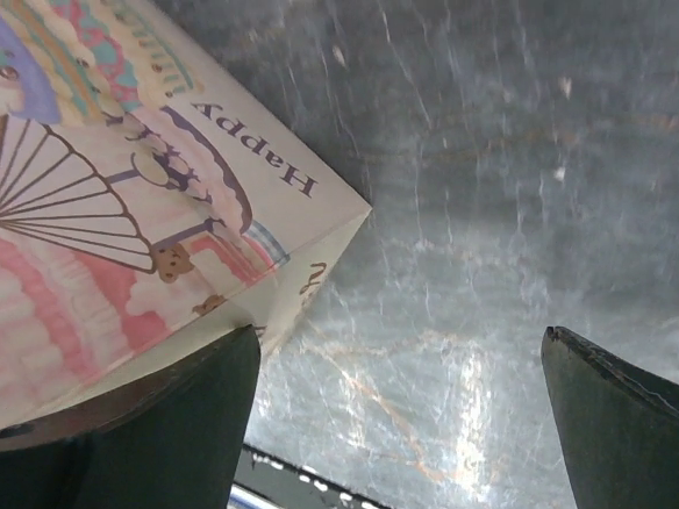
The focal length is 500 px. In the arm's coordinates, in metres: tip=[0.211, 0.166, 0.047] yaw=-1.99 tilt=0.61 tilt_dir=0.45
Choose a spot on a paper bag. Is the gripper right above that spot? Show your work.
Paper bag: pixel (137, 223)
Going straight down, the gripper lands at: (453, 277)
Error right in the image ≈ -0.061 m
Error up in the image ≈ 0.035 m
Image right, in the arm's axes = (cos(yaw), sin(yaw)) = (cos(-1.99), sin(-1.99)) = (-0.407, -0.913)
Image up, in the arm's axes = (-sin(yaw), cos(yaw)) = (0.913, -0.407)
Move = error right * image right + error up * image up = -0.061 * (-0.407, -0.913) + 0.035 * (0.913, -0.407) = (0.057, 0.041) m
Goal = tip + move = (0.211, 0.166) + (0.057, 0.041) = (0.268, 0.207) m
Length of the move = sqrt(0.057^2 + 0.041^2) = 0.070 m
Lined up (within 0.02 m)? 0.070 >= 0.02, so no
